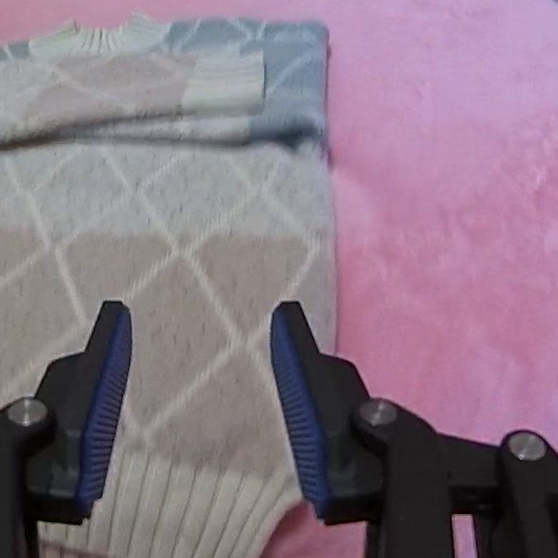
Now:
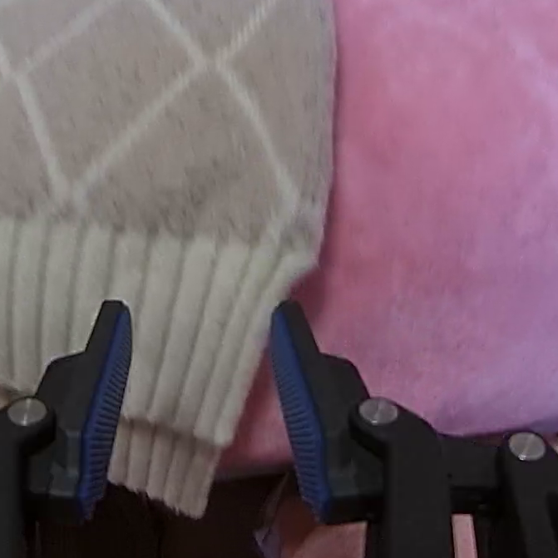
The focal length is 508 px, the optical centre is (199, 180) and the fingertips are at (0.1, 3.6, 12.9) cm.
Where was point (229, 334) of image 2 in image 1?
[244, 534]
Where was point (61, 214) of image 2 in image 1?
[134, 447]
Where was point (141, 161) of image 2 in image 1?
[192, 418]
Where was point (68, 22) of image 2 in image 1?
[130, 277]
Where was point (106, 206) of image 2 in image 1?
[167, 446]
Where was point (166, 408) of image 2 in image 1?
out of view
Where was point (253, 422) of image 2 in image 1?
out of view
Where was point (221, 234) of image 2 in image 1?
[245, 471]
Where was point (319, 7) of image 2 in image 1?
[327, 306]
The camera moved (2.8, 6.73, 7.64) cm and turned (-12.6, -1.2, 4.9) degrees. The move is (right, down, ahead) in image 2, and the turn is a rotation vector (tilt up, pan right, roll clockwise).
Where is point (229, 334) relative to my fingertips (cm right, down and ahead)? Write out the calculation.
Same point in image 1: (244, 534)
Lens distortion: too large to triangulate
Depth ≈ 13.8 cm
Right of the camera = (x - centre x) * depth / focal length = (229 - 199) * 13.8 / 508 = 0.8 cm
Down from the camera = (y - centre y) * depth / focal length = (334 - 180) * 13.8 / 508 = 4.2 cm
Offset = (right, down, depth) - fingertips = (0.8, 4.2, 13.8) - (0.1, 3.6, 12.9) = (0.7, 0.6, 0.9) cm
If I closed now, would that point be between the fingertips? maybe
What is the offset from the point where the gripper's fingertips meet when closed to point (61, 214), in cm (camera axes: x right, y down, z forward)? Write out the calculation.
Same point in image 1: (134, 447)
Lens distortion: too large to triangulate
Depth ≈ 16.2 cm
Right of the camera = (x - centre x) * depth / focal length = (61 - 199) * 16.2 / 508 = -4.4 cm
Down from the camera = (y - centre y) * depth / focal length = (214 - 180) * 16.2 / 508 = 1.1 cm
Offset = (right, down, depth) - fingertips = (-4.4, 1.1, 16.2) - (0.1, 3.6, 12.9) = (-4.5, -2.5, 3.3) cm
If I closed now, would that point be between the fingertips? no
